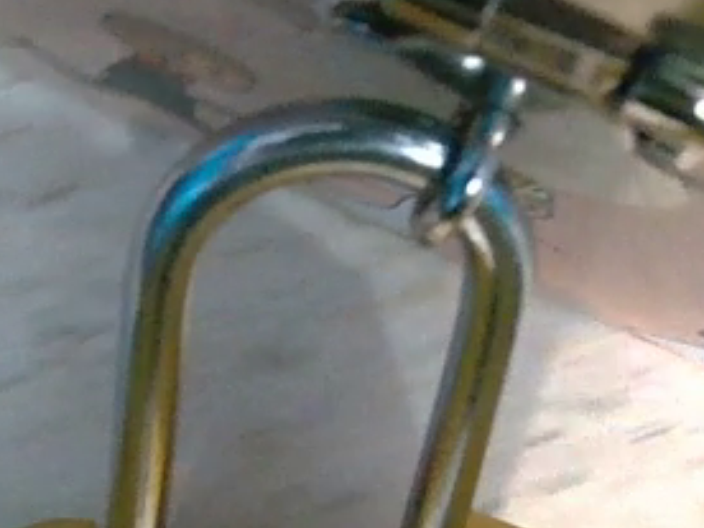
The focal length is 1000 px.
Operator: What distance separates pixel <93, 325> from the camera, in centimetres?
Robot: approximately 10.5 cm
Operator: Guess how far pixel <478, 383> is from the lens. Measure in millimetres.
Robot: approximately 71 mm
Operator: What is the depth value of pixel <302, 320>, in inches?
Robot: approximately 4.3 in
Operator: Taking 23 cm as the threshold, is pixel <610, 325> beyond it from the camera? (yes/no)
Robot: no
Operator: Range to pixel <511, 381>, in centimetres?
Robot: approximately 11.1 cm
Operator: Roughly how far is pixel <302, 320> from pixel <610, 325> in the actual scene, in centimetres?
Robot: approximately 3.3 cm
